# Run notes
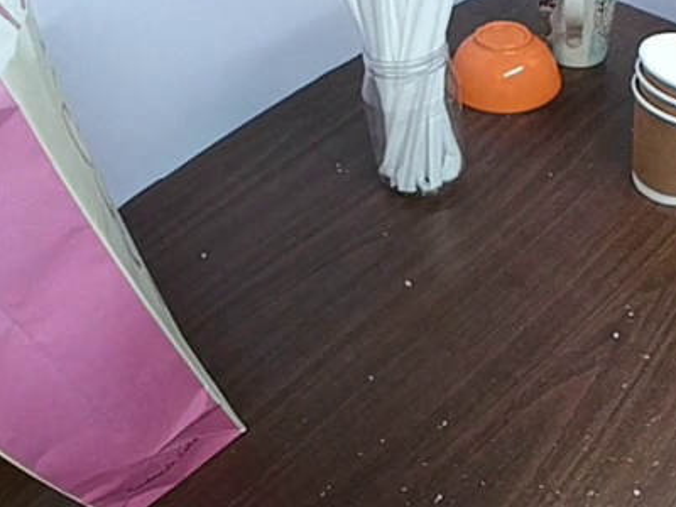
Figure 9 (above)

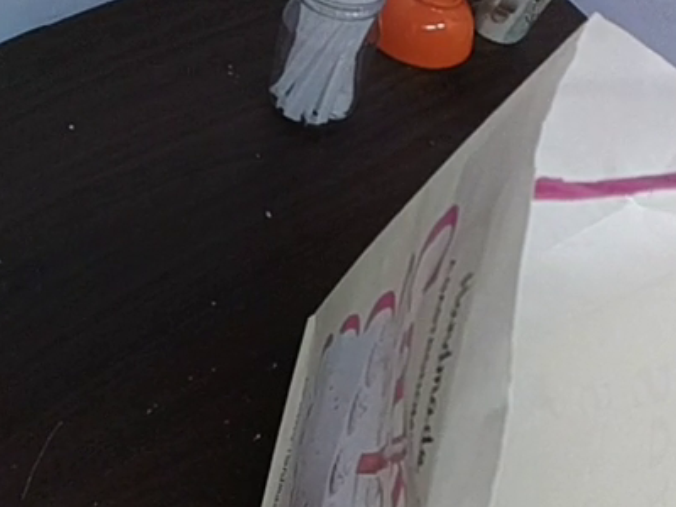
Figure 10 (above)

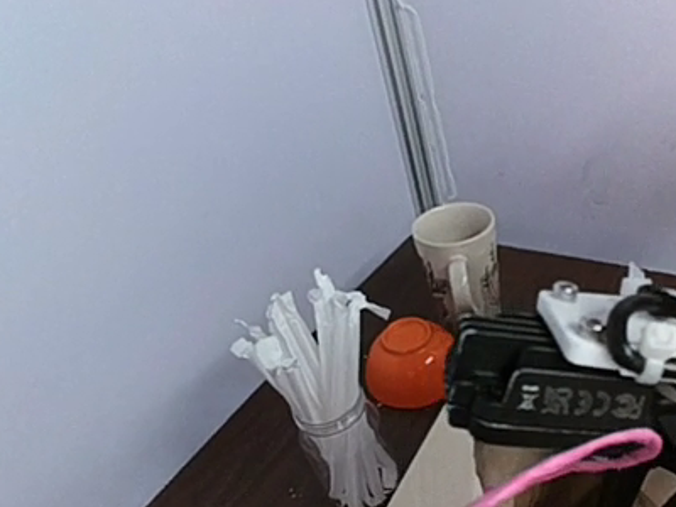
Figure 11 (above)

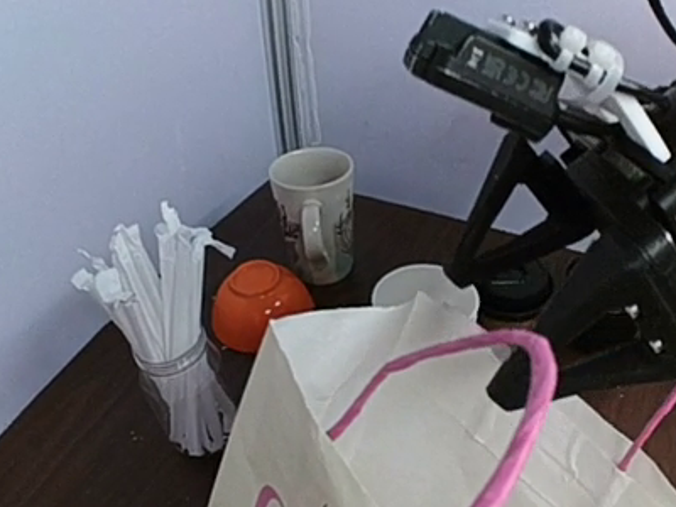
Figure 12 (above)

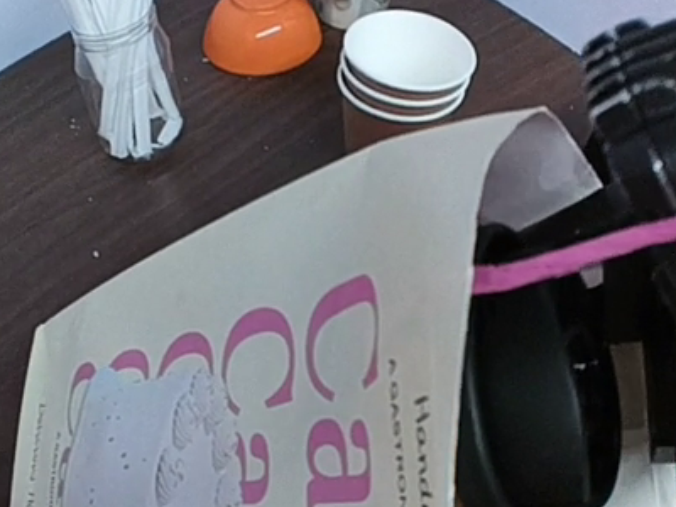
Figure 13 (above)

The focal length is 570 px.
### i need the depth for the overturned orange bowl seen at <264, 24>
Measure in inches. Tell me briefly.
Maybe 19 in.

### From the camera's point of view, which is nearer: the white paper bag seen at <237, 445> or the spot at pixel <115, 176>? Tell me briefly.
The white paper bag seen at <237, 445>, it seems.

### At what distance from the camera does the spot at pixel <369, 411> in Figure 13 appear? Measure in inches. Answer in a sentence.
That's 4 in.

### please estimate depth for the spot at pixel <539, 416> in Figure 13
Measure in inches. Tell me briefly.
Around 4 in.

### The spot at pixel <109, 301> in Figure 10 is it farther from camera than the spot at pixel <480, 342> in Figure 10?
Yes

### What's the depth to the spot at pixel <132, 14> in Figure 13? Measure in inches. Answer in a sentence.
That's 14 in.

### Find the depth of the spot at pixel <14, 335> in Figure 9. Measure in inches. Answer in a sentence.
The camera is 9 in from the spot at pixel <14, 335> in Figure 9.

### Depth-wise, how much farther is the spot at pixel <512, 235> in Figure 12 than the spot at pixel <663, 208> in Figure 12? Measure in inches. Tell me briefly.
Estimated 22 in.

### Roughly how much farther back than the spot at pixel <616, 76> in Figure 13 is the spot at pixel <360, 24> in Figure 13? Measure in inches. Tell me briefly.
Looks like 12 in.

